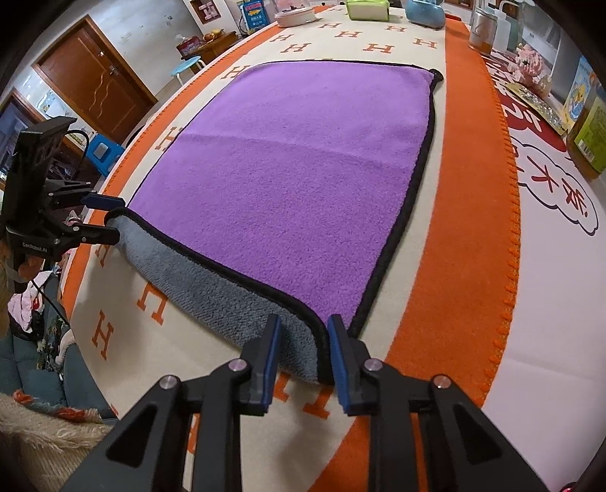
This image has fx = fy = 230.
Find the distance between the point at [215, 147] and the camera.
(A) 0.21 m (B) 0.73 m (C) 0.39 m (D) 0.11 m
A

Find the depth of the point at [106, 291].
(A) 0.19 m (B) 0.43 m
A

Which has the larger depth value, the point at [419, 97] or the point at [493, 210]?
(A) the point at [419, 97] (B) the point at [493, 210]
A

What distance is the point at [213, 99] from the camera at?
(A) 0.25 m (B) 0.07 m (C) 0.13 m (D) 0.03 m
A

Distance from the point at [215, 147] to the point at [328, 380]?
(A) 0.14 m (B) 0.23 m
B

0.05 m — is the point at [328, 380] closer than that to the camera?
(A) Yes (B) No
B

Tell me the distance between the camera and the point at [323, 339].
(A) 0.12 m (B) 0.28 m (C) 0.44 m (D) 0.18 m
A

